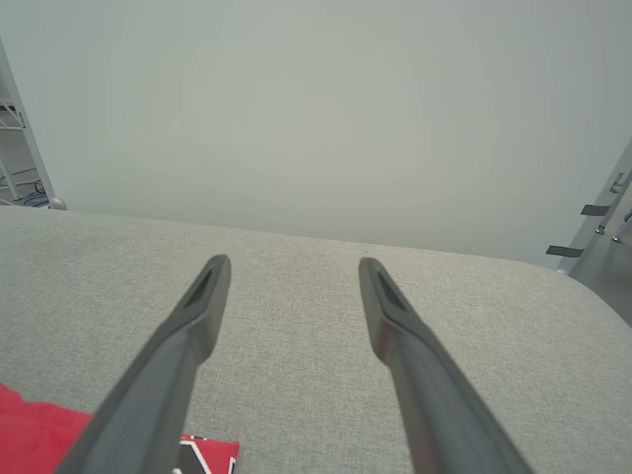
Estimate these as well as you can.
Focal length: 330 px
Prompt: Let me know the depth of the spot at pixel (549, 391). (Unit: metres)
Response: 0.292 metres

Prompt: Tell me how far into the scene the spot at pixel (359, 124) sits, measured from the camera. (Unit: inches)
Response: 23.0 inches

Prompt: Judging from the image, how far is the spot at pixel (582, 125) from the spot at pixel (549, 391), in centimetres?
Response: 46.5 centimetres

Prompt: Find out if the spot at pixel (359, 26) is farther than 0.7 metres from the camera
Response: no

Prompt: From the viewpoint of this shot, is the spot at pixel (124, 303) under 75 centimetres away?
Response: yes

